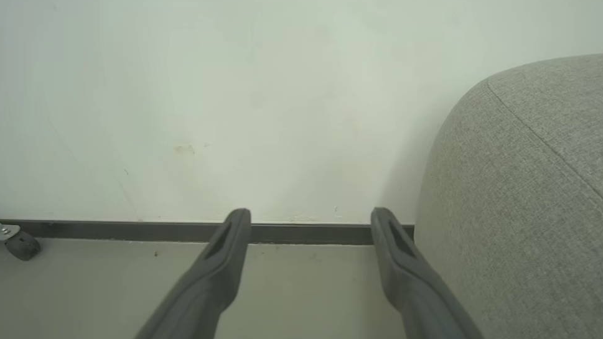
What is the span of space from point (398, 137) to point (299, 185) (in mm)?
174

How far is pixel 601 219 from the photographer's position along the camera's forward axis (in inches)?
4.78

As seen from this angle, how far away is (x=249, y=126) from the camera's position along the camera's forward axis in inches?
17.94

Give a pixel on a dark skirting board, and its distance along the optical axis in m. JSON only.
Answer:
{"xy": [111, 231], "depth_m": 0.648}

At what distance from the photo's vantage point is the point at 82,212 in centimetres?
64.0

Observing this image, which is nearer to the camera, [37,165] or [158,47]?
[158,47]

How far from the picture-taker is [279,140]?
0.459 meters

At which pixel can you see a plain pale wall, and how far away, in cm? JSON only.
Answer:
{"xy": [235, 56], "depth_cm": 40.6}

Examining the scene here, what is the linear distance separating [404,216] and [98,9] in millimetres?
506

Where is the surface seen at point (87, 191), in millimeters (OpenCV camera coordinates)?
(-410, 44, 603)

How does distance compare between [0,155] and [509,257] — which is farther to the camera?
[0,155]

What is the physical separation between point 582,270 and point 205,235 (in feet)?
1.891

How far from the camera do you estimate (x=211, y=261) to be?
0.281ft

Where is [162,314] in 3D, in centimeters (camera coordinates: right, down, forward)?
(-3.2, 3.3, 6.8)

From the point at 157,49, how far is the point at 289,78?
0.175 meters

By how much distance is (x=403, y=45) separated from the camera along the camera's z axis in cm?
35.5

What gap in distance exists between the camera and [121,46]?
0.430 metres

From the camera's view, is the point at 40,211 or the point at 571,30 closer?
the point at 571,30

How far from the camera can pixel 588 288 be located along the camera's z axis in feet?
0.362
